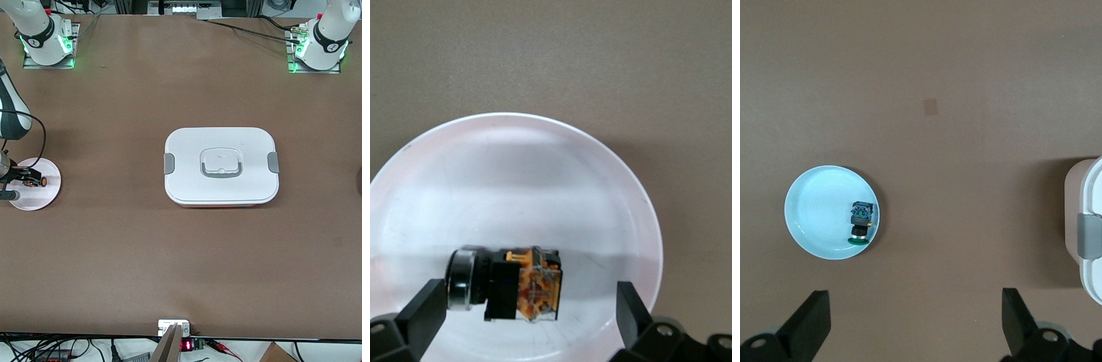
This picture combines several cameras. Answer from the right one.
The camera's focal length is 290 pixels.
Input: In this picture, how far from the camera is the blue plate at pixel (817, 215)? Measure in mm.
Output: 573 mm.
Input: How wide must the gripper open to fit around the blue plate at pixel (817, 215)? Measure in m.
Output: 0.18 m.
